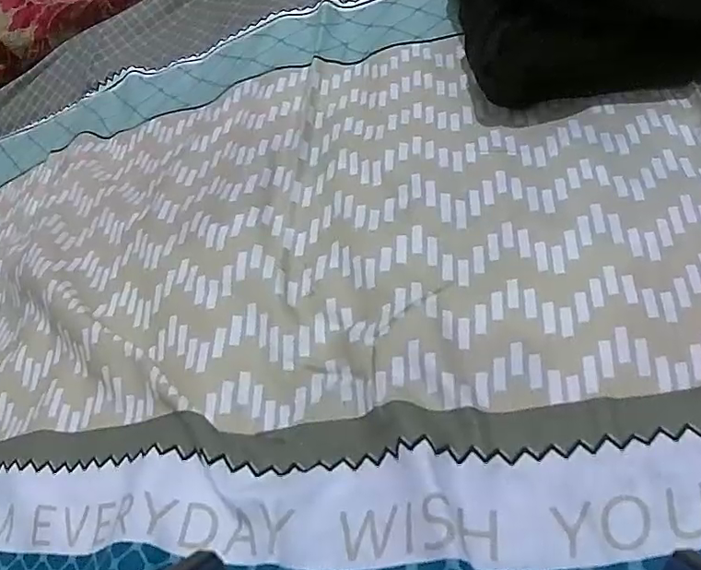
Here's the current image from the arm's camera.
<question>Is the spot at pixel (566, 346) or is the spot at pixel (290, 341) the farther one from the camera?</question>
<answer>The spot at pixel (290, 341).</answer>
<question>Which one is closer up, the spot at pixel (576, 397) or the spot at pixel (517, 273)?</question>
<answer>The spot at pixel (576, 397).</answer>
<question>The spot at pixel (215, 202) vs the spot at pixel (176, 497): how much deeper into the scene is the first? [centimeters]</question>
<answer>Approximately 11.6 cm.</answer>
